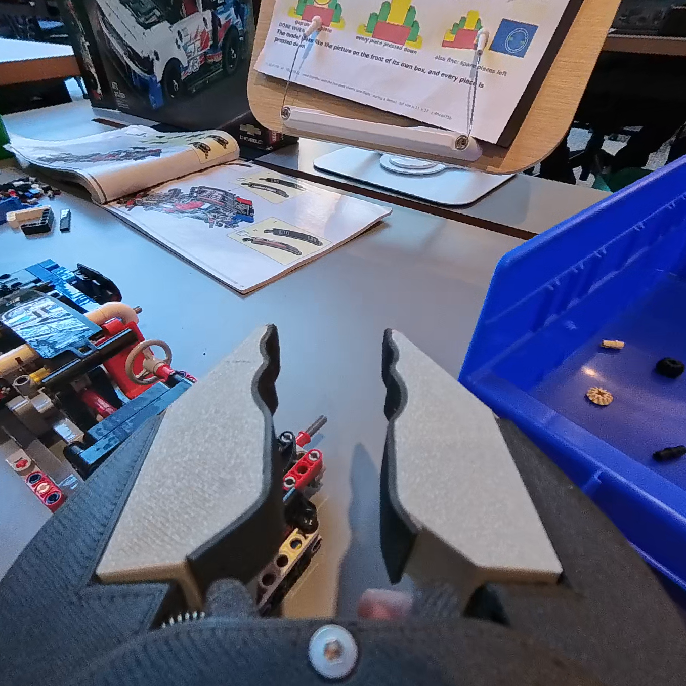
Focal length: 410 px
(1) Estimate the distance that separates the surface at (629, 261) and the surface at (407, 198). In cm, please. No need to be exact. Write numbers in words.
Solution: Twenty-six centimetres.
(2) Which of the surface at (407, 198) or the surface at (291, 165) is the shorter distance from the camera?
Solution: The surface at (407, 198).
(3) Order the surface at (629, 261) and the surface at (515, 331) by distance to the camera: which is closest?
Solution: The surface at (515, 331).
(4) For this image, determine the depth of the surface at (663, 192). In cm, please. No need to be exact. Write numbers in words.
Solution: Twenty-five centimetres.
